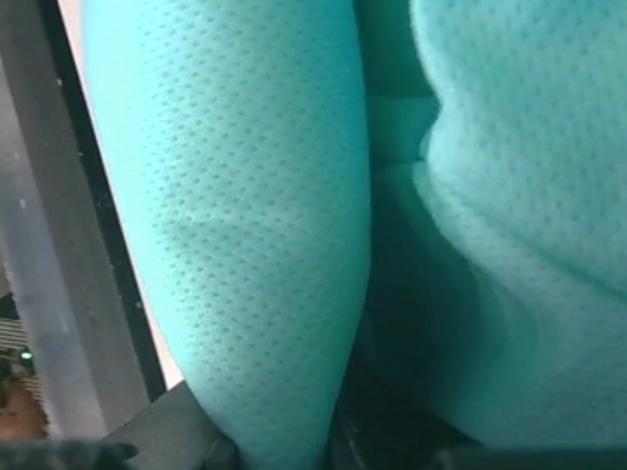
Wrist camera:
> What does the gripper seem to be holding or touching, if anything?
Teal dimpled fabric
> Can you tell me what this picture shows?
It is a close-up of teal, dimpled fabric bunched into folds, with a dark grey edge and part of a cluttered background along the left side.
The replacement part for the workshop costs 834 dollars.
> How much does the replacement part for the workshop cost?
It costs 834 dollars.
> Distance from the end of the fingers to the fabric located at (x=239, y=162), please. Say it as you would aloud.
Six centimetres
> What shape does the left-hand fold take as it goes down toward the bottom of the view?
It is a rounded, bulging form that tapers to a narrow end.
